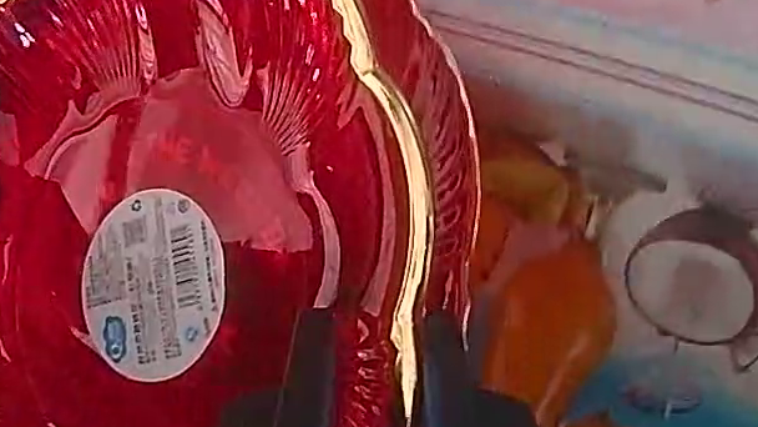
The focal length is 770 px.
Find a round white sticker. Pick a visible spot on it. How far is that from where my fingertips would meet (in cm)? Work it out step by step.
Where the fingertips would meet: at (379, 344), depth: about 12.9 cm
Round white sticker: at (155, 270), depth: about 16.0 cm
Forward = object depth - fingertip depth = 16.0 - 12.9 = 3.1 cm
Right of the fingertips: about -4.8 cm
Down from the fingertips: about -0.7 cm
Straight-line distance = sqrt(forward^2 + right^2 + down^2) = sqrt(3.1^2 + (-4.8)^2 + (-0.7)^2) = 5.8 cm
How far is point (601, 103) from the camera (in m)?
0.17
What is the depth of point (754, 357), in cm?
14.5
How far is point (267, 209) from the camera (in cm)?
15.0
